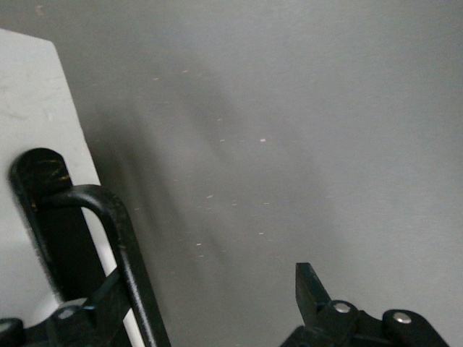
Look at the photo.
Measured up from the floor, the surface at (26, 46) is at 13 cm.
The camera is 26 cm above the floor.
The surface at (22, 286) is 17 cm above the floor.
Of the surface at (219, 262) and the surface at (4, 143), the surface at (4, 143) is higher.
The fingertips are 13 cm off the floor.
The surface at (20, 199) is 16 cm above the floor.
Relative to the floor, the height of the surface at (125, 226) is 15 cm.
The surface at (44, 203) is 16 cm above the floor.
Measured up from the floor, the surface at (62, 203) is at 15 cm.
